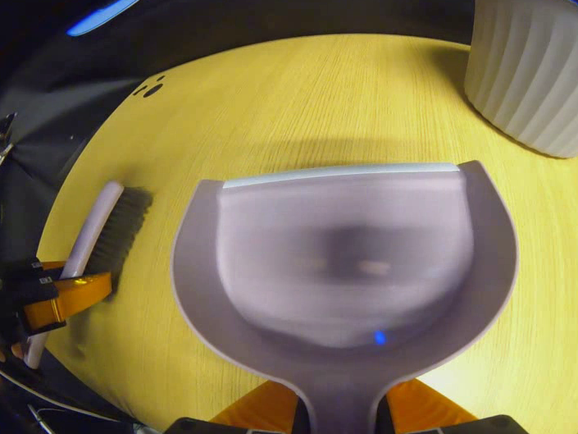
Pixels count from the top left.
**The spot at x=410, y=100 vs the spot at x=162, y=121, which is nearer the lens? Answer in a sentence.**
That would be the spot at x=410, y=100.

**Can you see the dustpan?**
Yes

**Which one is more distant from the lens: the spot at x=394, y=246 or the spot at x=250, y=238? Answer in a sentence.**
The spot at x=250, y=238, it's more distant.

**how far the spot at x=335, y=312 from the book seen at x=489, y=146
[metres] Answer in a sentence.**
The camera can't see the book from here.

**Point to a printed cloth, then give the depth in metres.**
I can't spot any printed cloth.

